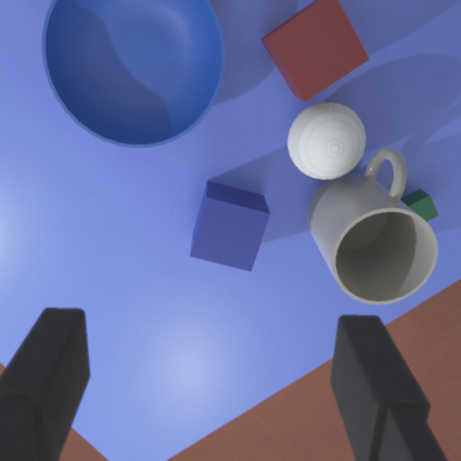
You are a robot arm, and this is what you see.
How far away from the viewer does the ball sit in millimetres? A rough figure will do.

396

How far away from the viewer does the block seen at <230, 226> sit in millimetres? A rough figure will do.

429

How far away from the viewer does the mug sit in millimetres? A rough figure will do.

486

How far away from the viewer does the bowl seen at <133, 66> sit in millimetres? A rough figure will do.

433

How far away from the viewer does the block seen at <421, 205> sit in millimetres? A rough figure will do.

460

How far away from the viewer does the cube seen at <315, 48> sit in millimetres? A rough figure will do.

378

